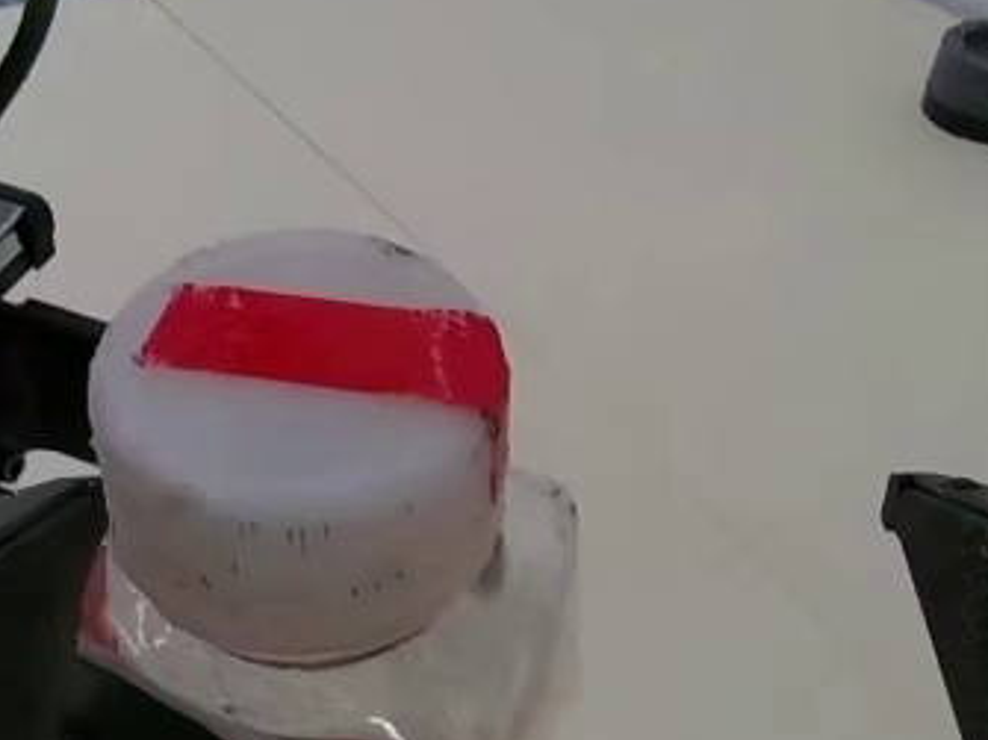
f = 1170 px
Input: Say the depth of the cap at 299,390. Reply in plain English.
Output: It's 10.4 cm away.
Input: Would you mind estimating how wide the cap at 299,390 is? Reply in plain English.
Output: Looks like 3.6 cm.
